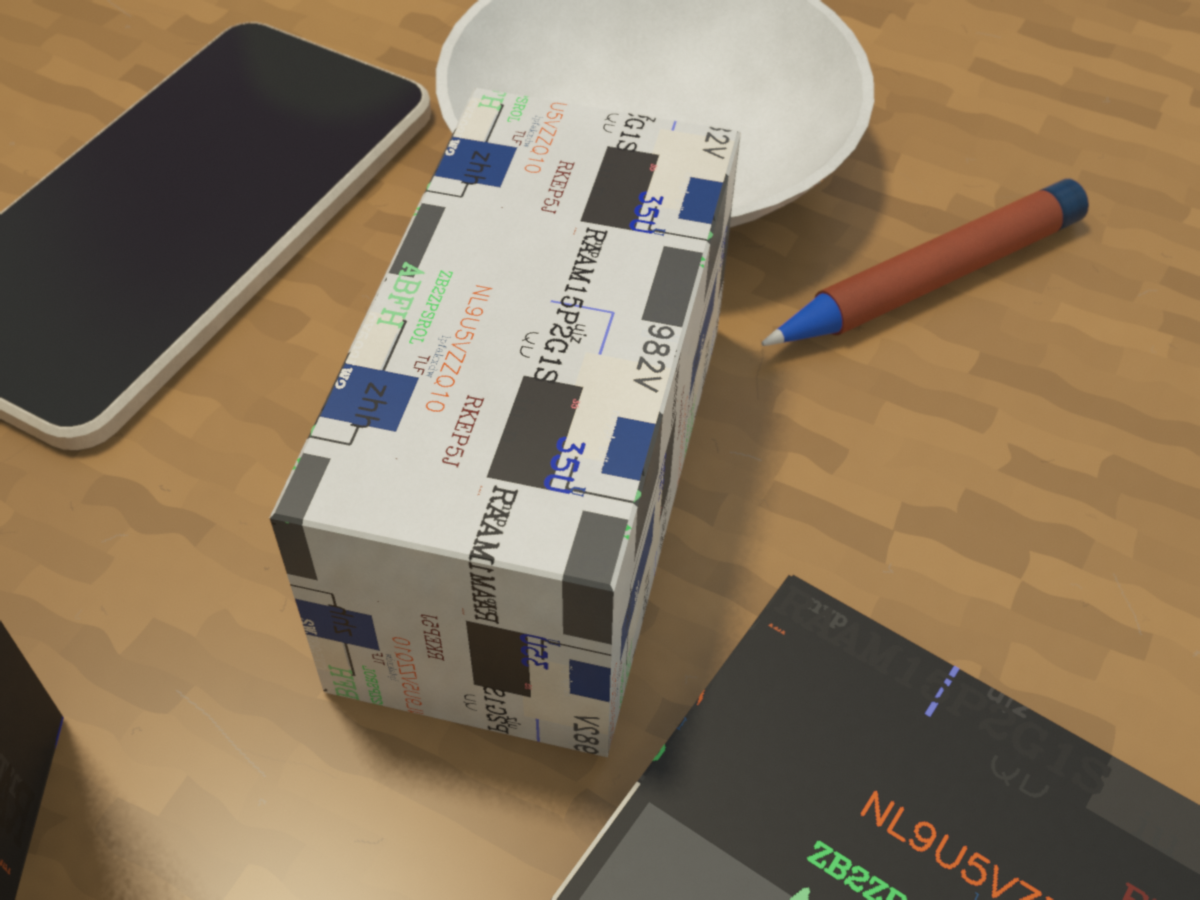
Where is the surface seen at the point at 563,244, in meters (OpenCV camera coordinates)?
(-0.008, -0.043, 0.288)

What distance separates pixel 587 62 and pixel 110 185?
0.147 metres

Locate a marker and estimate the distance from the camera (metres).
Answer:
[936, 262], 0.366 metres

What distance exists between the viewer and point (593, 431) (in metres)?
0.257

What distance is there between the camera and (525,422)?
259 millimetres

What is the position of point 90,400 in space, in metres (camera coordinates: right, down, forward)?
(-0.126, -0.012, 0.337)

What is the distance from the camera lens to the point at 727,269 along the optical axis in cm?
38.0

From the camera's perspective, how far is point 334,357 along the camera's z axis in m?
0.358

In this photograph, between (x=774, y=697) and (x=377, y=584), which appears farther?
(x=774, y=697)

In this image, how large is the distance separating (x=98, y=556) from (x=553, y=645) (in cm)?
12.6

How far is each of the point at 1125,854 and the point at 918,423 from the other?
4.77 inches

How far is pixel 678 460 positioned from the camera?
0.320m

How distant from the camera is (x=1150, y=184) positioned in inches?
15.88

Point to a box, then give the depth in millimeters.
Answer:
(515, 422), 259 millimeters

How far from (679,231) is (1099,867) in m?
0.151

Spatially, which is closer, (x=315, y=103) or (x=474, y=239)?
(x=474, y=239)

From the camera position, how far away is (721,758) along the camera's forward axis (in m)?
0.273

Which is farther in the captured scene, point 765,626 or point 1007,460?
point 1007,460

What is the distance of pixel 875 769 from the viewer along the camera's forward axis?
0.272m
